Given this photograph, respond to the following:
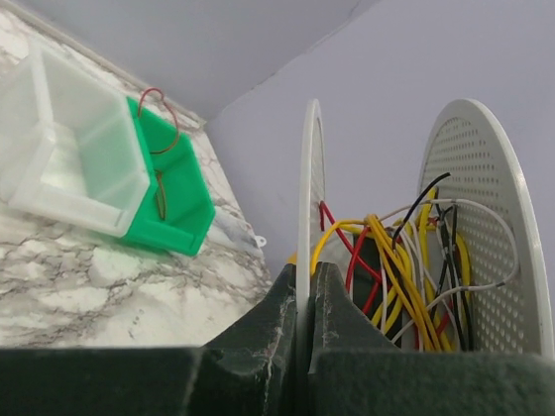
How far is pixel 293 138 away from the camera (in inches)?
36.70

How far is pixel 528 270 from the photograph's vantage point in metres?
0.109

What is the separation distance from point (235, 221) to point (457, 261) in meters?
0.696

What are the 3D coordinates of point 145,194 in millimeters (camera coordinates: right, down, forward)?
(-144, -14, 496)

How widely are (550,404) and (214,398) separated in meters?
0.028

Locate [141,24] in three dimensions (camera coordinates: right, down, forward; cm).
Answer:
(-22.1, -30.2, 74.3)

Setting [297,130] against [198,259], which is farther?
[297,130]

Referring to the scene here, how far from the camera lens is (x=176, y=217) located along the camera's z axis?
2.019 ft

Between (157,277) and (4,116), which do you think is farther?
(157,277)

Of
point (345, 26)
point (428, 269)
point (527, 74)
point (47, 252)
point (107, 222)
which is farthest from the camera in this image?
point (345, 26)

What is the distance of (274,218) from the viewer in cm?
91.8

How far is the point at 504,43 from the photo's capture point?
2.485 feet

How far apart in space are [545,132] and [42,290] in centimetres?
76.4

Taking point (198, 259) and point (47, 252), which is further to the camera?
point (198, 259)

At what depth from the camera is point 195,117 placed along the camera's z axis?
3.227 feet

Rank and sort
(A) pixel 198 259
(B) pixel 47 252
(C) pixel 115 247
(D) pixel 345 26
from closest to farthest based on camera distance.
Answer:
1. (B) pixel 47 252
2. (C) pixel 115 247
3. (A) pixel 198 259
4. (D) pixel 345 26

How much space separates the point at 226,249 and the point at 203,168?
0.187 m

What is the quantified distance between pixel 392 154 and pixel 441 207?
2.274 feet

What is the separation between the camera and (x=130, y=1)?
70.2 centimetres

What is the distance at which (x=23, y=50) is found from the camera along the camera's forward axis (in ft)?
1.914

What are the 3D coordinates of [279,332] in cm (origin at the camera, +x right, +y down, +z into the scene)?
(0.1, 2.5, 8.7)

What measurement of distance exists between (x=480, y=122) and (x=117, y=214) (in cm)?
41.5

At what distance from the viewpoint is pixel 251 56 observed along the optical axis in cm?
91.3
